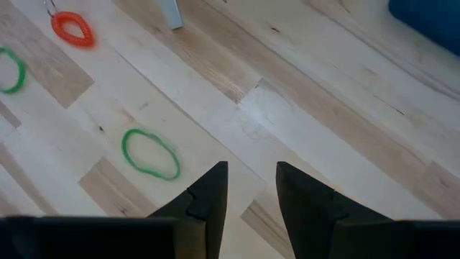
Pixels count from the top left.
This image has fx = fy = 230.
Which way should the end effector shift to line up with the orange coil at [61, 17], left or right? left
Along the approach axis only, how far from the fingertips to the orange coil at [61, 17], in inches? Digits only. 9.1
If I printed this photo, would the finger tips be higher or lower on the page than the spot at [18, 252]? higher
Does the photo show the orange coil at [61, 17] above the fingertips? yes
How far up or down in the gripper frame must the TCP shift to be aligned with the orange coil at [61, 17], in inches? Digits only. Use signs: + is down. -3.4
